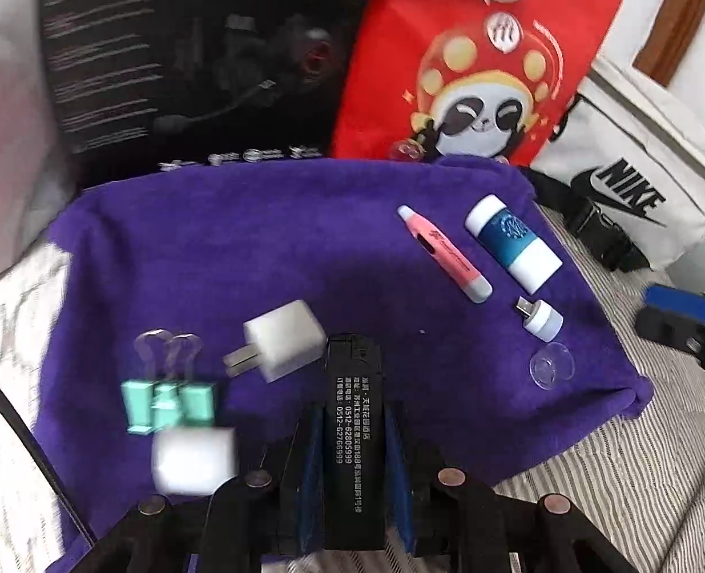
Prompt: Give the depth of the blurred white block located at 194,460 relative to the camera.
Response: Approx. 11.2 centimetres.

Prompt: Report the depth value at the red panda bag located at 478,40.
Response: Approx. 20.2 centimetres.

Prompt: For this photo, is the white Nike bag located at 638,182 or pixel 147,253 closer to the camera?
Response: Pixel 147,253.

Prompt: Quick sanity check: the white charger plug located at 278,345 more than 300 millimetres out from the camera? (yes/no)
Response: No.

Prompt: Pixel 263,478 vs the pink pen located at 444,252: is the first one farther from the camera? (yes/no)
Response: No.

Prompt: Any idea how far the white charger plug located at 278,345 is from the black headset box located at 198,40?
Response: Approx. 18.7 centimetres.

